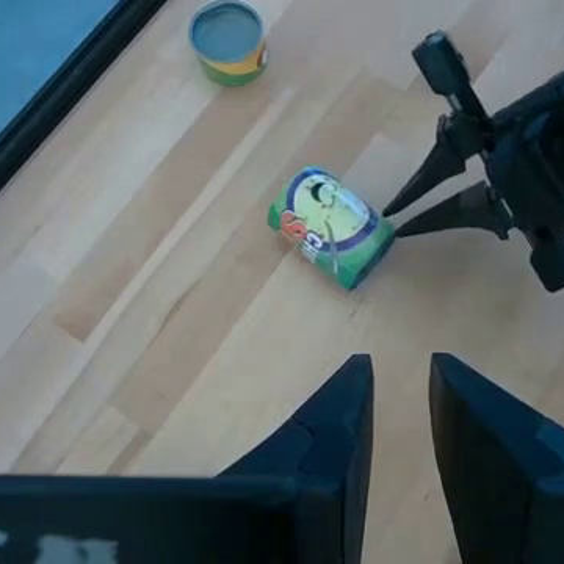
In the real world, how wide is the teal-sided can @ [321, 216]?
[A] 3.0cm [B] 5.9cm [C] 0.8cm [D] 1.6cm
B
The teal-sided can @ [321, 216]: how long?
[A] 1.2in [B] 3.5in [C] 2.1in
B
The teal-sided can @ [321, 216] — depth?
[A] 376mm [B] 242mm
A
